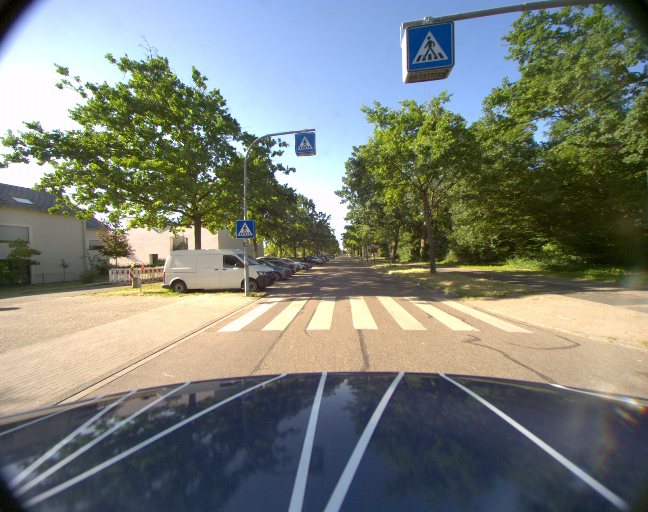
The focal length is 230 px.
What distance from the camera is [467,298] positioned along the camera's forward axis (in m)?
8.32

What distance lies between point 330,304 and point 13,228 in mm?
30102

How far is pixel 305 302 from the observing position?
8.53 metres

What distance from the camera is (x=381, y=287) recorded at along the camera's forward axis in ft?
38.7

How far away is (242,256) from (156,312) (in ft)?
14.1

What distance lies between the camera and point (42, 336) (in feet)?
18.0

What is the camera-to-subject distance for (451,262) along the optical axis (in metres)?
27.4

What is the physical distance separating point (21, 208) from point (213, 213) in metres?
17.9

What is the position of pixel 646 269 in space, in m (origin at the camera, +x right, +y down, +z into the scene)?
(18.84, 0.63, 13.33)

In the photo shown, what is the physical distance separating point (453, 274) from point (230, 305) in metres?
14.7

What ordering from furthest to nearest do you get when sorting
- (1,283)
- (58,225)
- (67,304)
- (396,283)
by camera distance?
(58,225) → (1,283) → (396,283) → (67,304)

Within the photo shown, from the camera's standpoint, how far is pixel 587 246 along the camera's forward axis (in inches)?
495

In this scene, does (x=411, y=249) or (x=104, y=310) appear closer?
(x=104, y=310)

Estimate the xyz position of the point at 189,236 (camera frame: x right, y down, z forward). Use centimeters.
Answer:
(-2532, -419, 4255)

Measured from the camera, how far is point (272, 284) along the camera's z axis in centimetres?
1073

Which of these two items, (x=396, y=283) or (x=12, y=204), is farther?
(x=12, y=204)

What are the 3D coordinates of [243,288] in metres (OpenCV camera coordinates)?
(-3.80, 1.40, 10.52)

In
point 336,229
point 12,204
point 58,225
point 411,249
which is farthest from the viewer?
point 336,229

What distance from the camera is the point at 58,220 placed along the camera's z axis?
22.4 meters

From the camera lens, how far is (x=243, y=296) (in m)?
9.74

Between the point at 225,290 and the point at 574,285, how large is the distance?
15.0m

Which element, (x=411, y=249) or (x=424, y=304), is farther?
(x=411, y=249)

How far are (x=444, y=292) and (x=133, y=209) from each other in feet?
63.2
